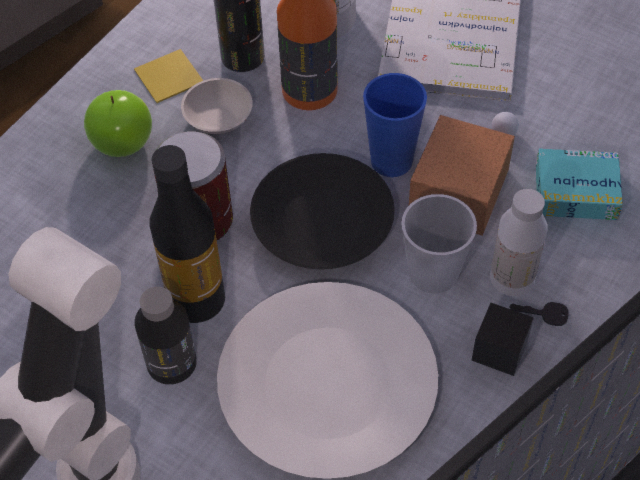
The z-distance from the camera to the plate at (322, 211) is 4.1 ft.
Relative to the camera, the box at (579, 183) sits at a depth of 4.1 ft.
The scene depth at the bottle at (165, 337) is 3.5 ft.
Between the spot at (427, 362) and the spot at (416, 21), the object deeper in the scene is the spot at (416, 21).
